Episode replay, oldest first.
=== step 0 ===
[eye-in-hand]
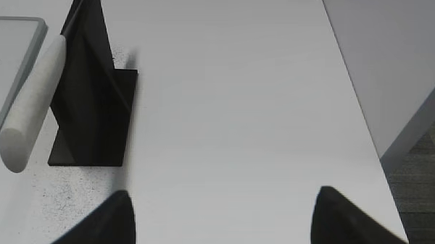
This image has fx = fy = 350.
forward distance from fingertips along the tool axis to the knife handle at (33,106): 142 mm
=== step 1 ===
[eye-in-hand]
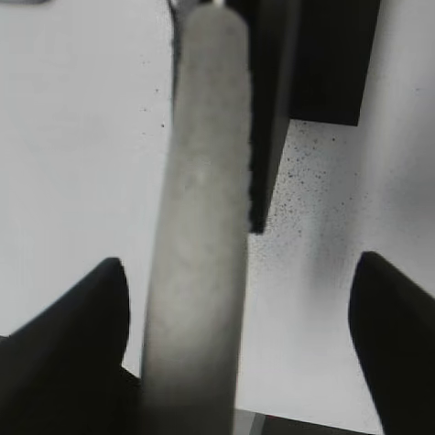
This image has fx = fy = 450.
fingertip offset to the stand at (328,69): 39 mm right, then 44 mm up, then 94 mm forward
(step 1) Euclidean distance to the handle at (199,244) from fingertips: 52 mm
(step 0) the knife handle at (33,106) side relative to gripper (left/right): Left
